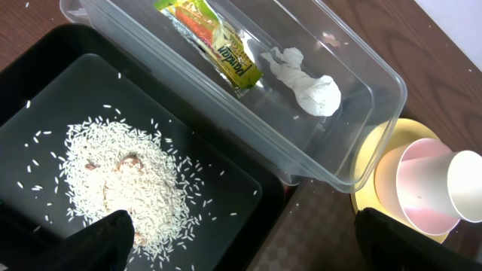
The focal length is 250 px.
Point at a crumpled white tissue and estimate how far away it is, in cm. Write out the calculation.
Position in the image: (309, 86)
Edge pixels: (283, 52), (333, 113)
Apparent size = √((333 - 283)² + (113 - 52)²) = 79 px
Physical size ≈ 9.2 cm
Distance from the camera = focal length × physical size / apparent size = 250 × 9.2 / 79 = 29.1 cm
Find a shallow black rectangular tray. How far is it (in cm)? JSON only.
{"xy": [225, 187], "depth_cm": 28.0}
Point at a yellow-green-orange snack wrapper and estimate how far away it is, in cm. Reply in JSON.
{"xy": [218, 49], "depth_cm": 27.9}
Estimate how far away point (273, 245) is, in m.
0.288
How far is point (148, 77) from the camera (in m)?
0.252
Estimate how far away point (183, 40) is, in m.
0.279
